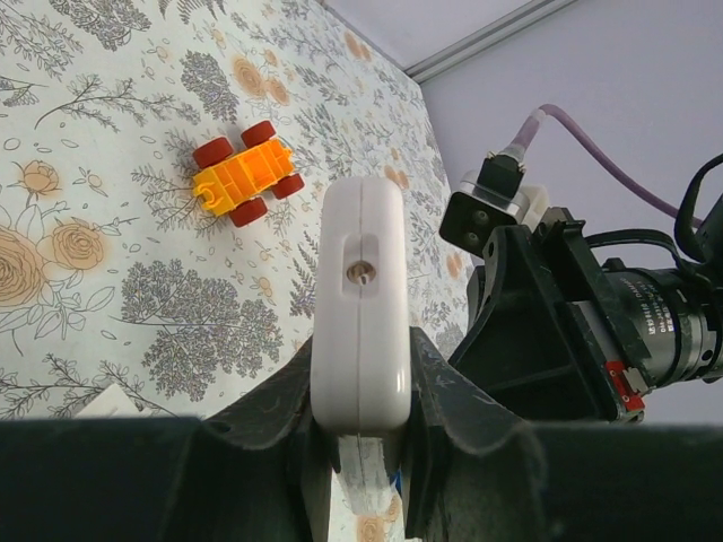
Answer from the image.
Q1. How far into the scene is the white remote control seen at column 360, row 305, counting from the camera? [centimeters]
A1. Roughly 8.6cm.

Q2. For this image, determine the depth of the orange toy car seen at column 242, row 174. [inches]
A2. About 14.3in from the camera.

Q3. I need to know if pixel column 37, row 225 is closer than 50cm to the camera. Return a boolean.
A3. true

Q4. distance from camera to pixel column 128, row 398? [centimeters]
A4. It's 26.4cm away.

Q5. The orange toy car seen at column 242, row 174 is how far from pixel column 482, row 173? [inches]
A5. Around 7.3in, point to point.

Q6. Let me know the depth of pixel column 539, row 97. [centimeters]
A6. Depth: 82.0cm.

